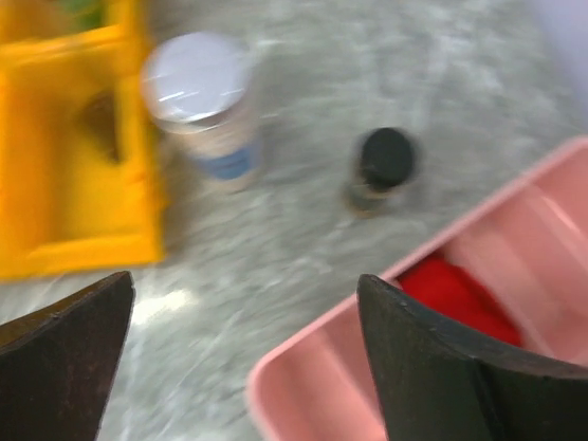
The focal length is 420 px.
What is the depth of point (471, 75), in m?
0.386
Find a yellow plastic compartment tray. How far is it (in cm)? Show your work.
Position in the image: (18, 197)
Endpoints: (38, 18), (38, 275)
Size in the image = 275 - 18 = 257 px
Actual size: about 21.2 cm
Depth = focal length * actual size / size in the image = 420 * 21.2 / 257 = 34.6 cm
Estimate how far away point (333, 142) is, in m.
0.384
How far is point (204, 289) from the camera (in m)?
0.367
